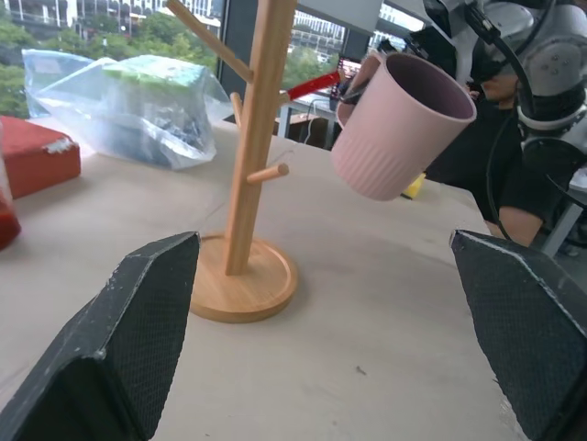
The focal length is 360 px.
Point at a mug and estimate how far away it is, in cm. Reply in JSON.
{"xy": [413, 109], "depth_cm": 26.1}
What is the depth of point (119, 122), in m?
0.50
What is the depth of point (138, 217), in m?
0.40
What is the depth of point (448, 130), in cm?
26.6
